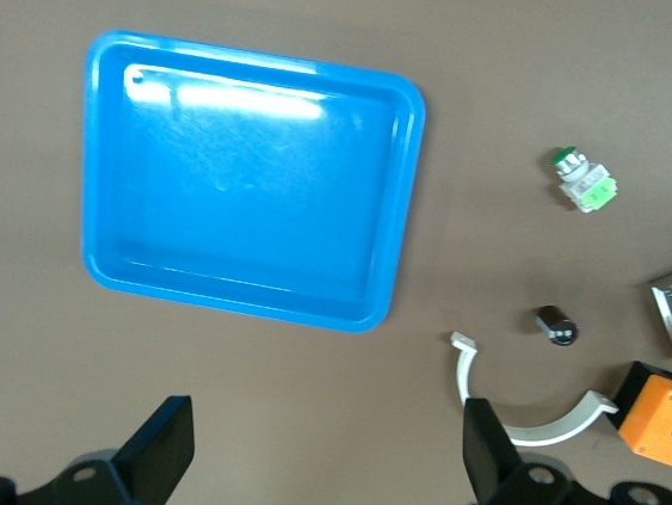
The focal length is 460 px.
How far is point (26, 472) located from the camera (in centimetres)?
61.4

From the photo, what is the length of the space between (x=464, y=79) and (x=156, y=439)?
16.81 inches

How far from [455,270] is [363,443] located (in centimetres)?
24.0

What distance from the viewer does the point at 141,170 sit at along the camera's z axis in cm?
50.1

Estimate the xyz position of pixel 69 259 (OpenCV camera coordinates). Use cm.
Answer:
(-30.1, 0.8, 53.5)

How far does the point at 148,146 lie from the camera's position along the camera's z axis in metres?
0.494

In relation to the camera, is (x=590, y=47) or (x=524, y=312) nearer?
(x=590, y=47)

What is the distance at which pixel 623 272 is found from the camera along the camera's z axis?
0.478 m

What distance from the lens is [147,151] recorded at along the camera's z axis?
495 millimetres

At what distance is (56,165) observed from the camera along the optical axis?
51.0cm

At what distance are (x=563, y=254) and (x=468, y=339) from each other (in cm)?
13.7

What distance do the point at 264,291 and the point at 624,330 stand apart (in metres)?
0.399

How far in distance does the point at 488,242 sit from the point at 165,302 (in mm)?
367

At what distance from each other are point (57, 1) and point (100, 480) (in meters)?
0.523

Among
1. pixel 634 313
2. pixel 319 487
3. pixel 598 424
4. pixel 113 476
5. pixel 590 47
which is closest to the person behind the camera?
pixel 113 476

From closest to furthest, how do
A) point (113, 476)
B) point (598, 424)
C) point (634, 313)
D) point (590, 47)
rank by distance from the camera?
point (113, 476), point (590, 47), point (634, 313), point (598, 424)

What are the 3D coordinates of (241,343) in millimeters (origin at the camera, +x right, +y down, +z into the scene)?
(-108, 105, 539)

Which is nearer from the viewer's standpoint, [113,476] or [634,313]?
[113,476]

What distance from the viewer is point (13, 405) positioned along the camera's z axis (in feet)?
1.937

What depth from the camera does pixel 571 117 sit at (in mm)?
446

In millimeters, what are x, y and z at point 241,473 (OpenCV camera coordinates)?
(-118, 276, 583)

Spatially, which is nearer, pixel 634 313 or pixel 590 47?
pixel 590 47

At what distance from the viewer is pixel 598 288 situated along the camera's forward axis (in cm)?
48.4
